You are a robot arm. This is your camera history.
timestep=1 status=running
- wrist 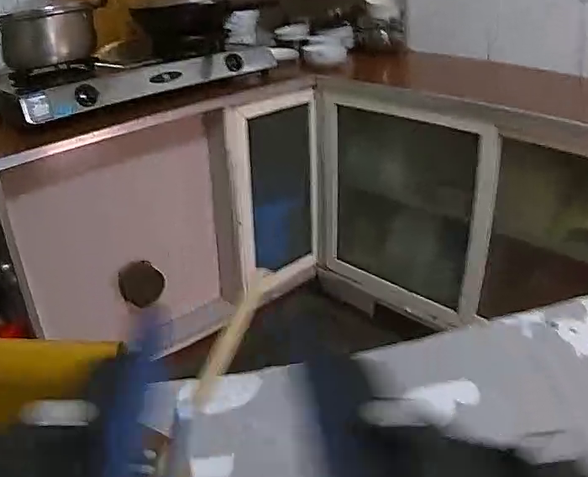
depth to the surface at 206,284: 1.46m.
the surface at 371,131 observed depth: 1.38m.
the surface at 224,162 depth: 1.30m.
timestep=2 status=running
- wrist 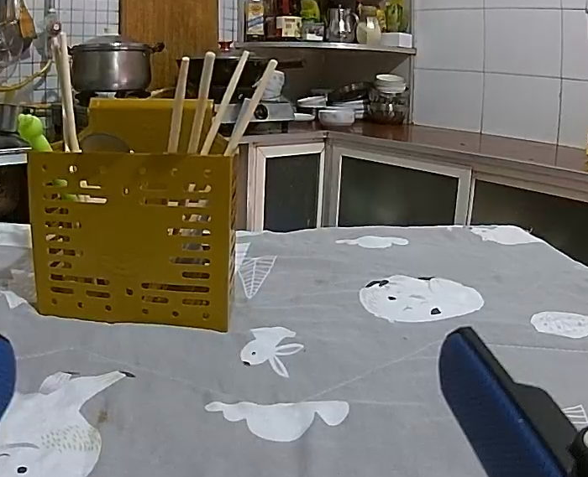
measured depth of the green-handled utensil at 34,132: 0.33m.
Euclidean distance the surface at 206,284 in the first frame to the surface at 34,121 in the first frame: 0.70m.
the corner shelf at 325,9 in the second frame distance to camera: 2.06m.
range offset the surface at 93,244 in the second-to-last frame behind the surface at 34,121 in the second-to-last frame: 0.20m.
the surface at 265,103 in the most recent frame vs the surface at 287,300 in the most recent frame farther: The surface at 265,103 in the most recent frame.
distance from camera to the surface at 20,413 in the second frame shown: 0.25m.
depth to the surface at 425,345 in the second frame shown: 0.36m.
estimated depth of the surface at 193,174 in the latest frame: 0.34m.
